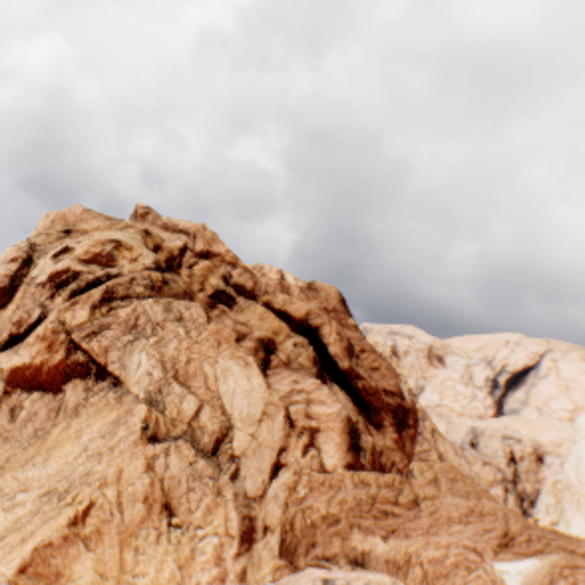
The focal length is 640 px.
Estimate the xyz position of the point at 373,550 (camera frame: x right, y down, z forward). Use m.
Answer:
(2.91, 10.61, 30.57)

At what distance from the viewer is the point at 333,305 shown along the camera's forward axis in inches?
2181

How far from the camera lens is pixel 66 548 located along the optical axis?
28874 mm

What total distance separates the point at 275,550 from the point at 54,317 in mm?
16333

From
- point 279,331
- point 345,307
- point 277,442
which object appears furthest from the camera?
point 345,307

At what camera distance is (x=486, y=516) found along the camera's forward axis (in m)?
31.6

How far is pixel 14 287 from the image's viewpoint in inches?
1488

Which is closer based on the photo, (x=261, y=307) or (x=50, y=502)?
(x=50, y=502)

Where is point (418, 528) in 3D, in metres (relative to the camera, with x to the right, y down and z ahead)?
(4.86, 9.75, 31.05)

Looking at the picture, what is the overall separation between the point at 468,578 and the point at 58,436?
19.3m

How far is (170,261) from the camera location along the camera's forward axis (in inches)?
1706

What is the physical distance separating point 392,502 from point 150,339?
14.6 m

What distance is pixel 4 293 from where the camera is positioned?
3764cm

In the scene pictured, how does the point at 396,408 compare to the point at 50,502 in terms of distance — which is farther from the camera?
the point at 396,408

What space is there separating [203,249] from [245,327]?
610 centimetres

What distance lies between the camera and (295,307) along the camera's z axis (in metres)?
46.2

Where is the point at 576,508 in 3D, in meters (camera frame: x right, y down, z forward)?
(13.63, 10.49, 38.41)

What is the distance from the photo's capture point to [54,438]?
3323 centimetres

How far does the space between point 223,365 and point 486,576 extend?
16.1m

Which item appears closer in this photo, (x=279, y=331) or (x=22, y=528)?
(x=22, y=528)

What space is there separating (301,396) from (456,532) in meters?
13.2

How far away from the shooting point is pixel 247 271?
1820 inches

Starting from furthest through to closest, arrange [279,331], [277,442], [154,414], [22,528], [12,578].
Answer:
[279,331] > [277,442] > [154,414] > [22,528] > [12,578]
